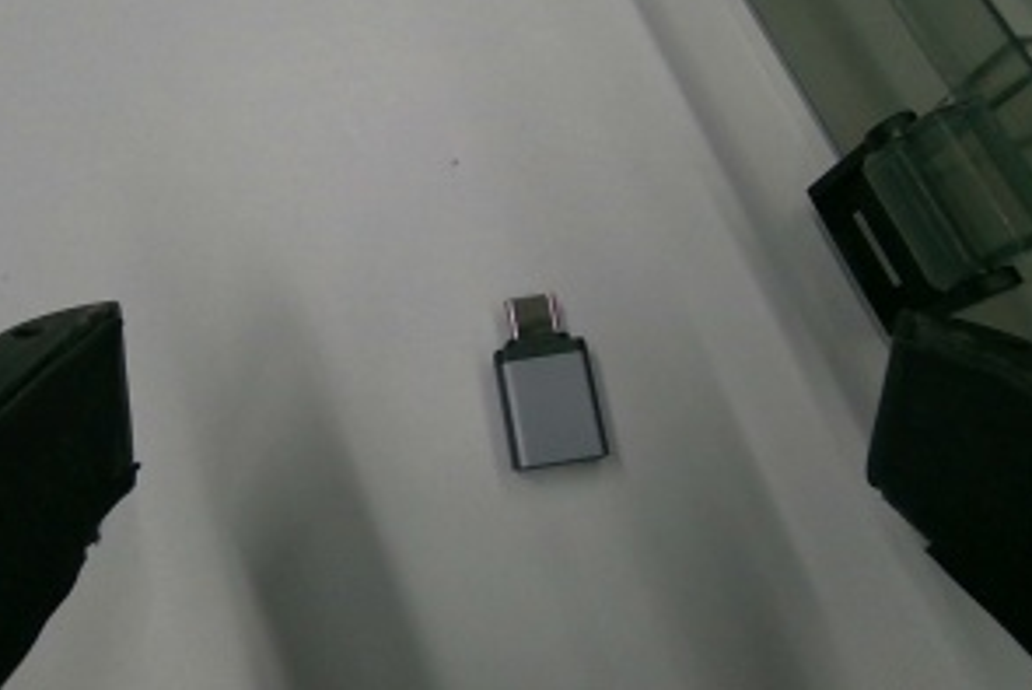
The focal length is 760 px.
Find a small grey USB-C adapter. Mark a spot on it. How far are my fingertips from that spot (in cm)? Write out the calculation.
Where the fingertips would meet: at (482, 314), depth: about 11.2 cm
Small grey USB-C adapter: at (543, 373), depth: about 11.6 cm
Ahead = object depth - fingertip depth = 11.6 - 11.2 = 0.4 cm
Right of the fingertips: about 1.0 cm
Down from the fingertips: about 0.9 cm
Total distance = sqrt(ahead^2 + right^2 + down^2) = sqrt(0.4^2 + 1.0^2 + 0.9^2) = 1.4 cm
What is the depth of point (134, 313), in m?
0.129
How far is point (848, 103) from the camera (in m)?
0.121
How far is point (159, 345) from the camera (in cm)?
12.7
